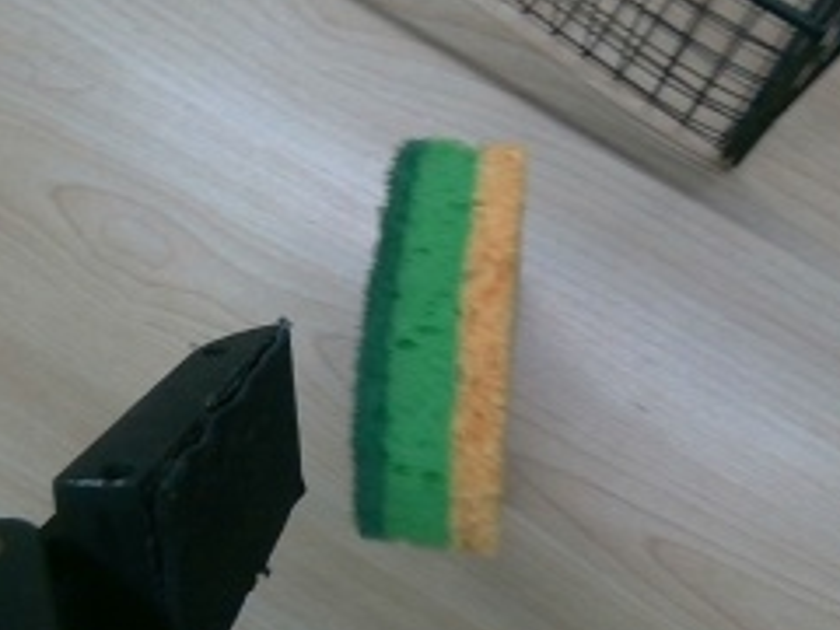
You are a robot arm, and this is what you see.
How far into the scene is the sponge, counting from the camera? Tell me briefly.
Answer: Its depth is about 0.136 meters.
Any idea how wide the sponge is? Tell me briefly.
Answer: 0.025 meters wide.
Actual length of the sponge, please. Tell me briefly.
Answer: close to 0.075 meters
